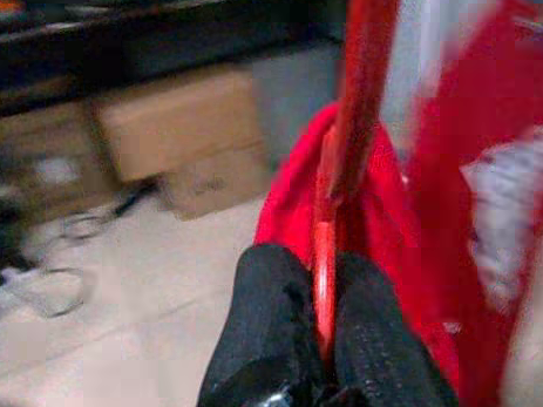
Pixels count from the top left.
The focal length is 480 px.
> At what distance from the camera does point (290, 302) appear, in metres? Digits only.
0.070
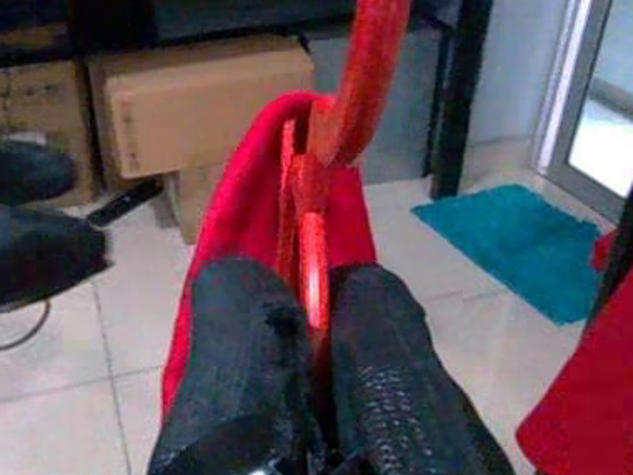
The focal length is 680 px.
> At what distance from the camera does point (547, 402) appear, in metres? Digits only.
0.477
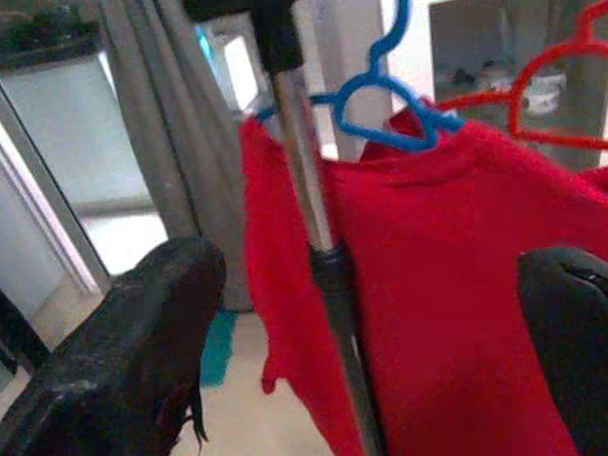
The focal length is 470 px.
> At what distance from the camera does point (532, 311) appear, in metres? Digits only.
0.091
